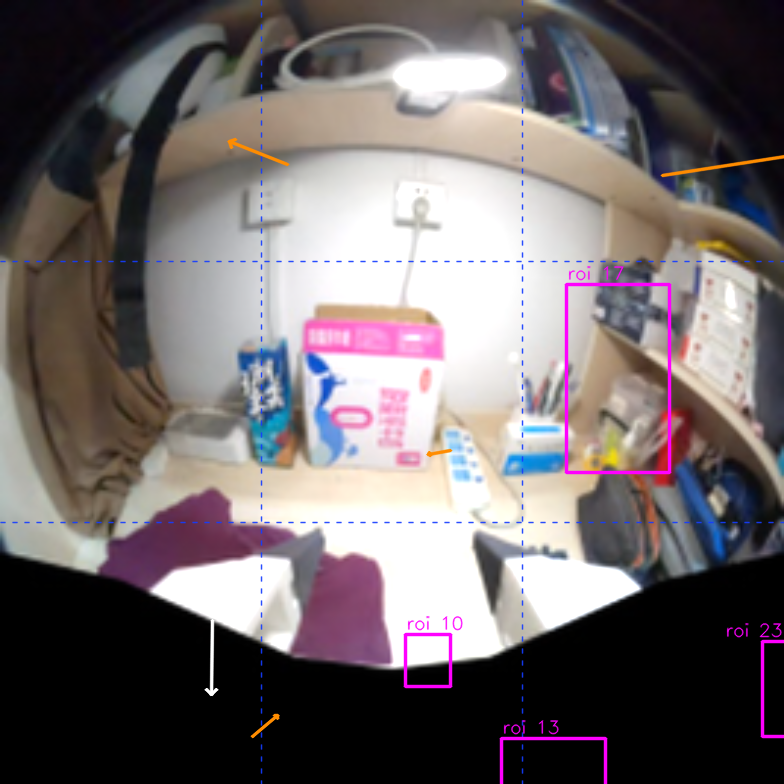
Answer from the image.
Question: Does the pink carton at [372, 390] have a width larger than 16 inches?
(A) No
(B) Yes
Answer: A

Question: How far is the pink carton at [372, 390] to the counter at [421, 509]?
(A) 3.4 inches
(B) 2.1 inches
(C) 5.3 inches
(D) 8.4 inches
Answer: D

